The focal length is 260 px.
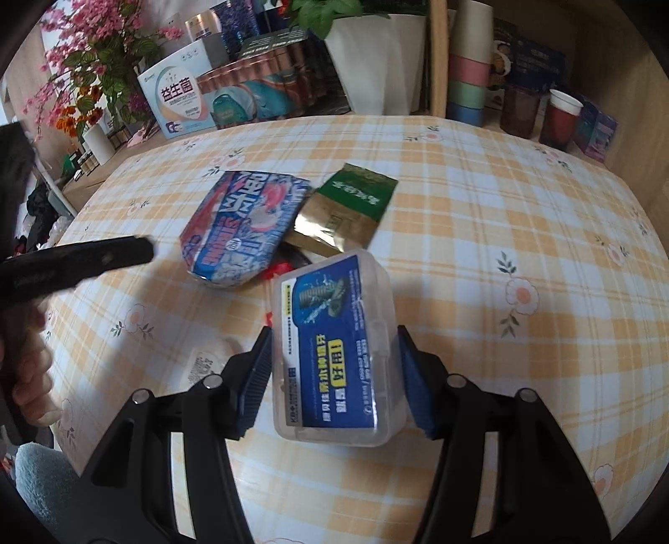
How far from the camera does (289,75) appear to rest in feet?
1.12

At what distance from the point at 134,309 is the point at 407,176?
295 mm

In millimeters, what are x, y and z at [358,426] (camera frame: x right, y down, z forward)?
(8, 53, 75)

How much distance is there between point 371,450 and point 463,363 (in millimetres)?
72

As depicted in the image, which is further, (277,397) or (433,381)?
(277,397)

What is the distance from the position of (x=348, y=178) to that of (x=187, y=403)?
0.21 meters

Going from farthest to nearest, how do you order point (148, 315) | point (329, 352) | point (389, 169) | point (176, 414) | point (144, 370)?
point (389, 169)
point (148, 315)
point (144, 370)
point (329, 352)
point (176, 414)

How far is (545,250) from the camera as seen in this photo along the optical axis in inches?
6.53

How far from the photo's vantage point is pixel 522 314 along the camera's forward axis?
141 millimetres

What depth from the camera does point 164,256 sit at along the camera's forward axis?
0.723 feet

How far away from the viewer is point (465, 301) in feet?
0.51

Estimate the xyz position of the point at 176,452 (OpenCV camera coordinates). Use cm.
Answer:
(-10.6, 12.3, 11.4)

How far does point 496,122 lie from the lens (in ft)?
1.17

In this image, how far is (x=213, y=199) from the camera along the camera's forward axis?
0.20 metres

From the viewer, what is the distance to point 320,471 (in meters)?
0.11

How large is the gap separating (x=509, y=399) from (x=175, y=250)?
0.915 ft

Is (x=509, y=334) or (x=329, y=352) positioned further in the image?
(x=509, y=334)

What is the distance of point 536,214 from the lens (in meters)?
0.19

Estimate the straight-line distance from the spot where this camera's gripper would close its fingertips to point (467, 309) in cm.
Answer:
8.9

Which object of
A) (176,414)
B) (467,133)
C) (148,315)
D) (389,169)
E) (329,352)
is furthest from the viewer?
(467,133)

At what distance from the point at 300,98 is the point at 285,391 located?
466mm

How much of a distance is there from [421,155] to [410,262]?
151mm

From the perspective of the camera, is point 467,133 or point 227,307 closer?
point 227,307

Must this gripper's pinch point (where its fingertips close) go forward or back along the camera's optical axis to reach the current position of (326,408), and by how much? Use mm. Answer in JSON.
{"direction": "back", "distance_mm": 45}

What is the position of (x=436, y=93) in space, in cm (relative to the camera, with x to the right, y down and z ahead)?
(14.6, -25.3, 28.7)

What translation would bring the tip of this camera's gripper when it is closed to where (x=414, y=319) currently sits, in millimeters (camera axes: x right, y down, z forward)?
(49, -5, 24)

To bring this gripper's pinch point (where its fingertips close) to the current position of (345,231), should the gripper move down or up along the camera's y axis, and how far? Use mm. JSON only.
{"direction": "up", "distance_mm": 64}
